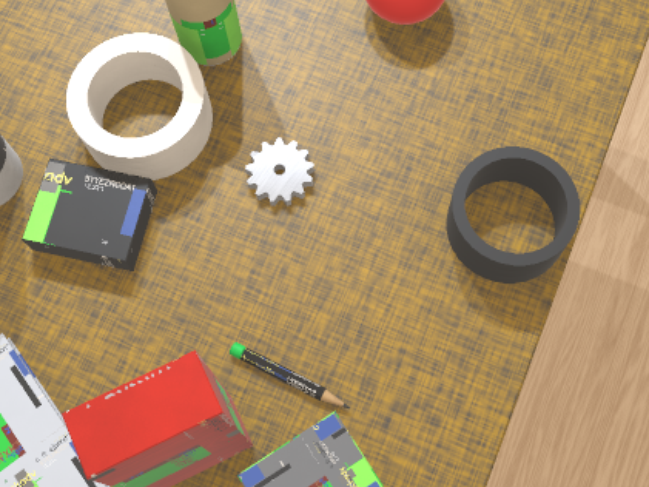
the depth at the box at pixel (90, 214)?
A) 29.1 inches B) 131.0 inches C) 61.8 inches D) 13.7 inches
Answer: A)
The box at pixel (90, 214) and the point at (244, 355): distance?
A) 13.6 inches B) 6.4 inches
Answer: B)
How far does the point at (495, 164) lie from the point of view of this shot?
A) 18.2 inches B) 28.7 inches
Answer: B)
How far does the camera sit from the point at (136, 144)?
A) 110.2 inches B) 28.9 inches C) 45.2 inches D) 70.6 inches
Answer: B)
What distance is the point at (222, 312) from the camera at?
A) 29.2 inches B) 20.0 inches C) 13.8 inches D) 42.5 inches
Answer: A)
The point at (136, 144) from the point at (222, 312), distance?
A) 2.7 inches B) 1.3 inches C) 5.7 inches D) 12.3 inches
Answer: C)
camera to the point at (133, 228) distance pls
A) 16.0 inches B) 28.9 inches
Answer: B)
